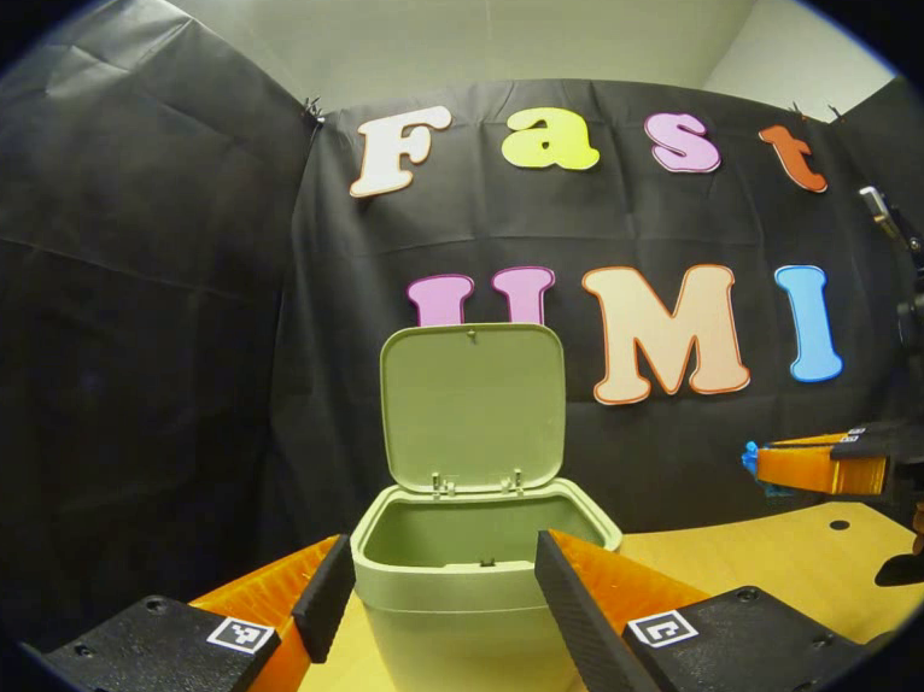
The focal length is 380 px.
breadth of the lid - 190 mm
distance from camera to the green desktop bin - 402 mm
the lid depth (from camera) - 386 mm
